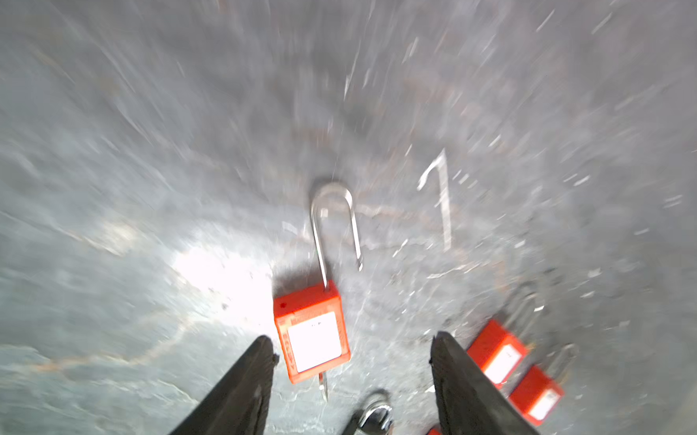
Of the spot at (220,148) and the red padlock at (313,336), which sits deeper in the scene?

For the spot at (220,148) versus the red padlock at (313,336), the deeper object is the red padlock at (313,336).

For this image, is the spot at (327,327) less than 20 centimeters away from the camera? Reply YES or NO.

YES.

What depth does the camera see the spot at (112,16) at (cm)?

The spot at (112,16) lies at roughly 10.6 centimeters from the camera.

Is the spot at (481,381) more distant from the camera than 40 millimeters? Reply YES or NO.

YES.

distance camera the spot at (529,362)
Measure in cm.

The range from the camera to the spot at (529,362) is 28.5 centimeters.

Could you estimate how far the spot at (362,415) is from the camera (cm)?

Measured from the camera, the spot at (362,415) is 21.9 centimeters away.

